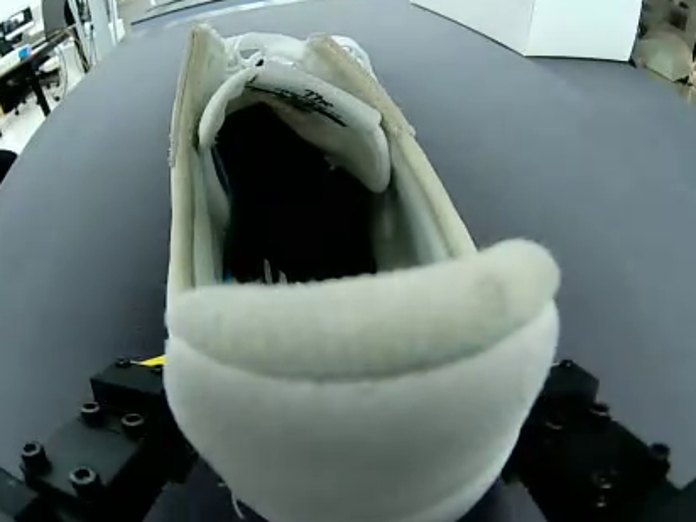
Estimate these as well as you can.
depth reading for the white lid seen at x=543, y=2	31.8 cm
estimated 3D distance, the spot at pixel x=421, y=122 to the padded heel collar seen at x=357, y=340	25.9 cm
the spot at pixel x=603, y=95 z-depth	31.8 cm
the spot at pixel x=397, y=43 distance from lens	40.3 cm
